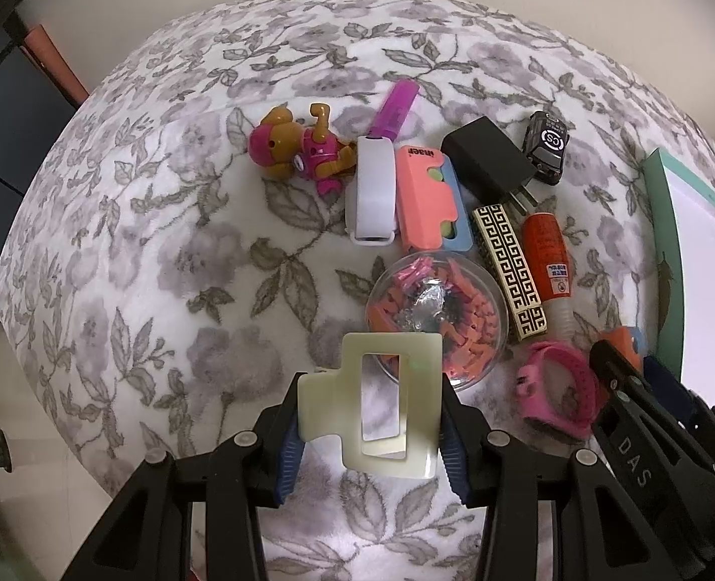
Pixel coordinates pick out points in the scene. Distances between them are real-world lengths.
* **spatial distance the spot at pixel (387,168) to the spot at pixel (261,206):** 95 mm.
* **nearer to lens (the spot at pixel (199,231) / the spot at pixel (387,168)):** The spot at pixel (387,168).
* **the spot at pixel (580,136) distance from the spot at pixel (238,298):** 296 mm.
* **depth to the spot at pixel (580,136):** 188 mm.
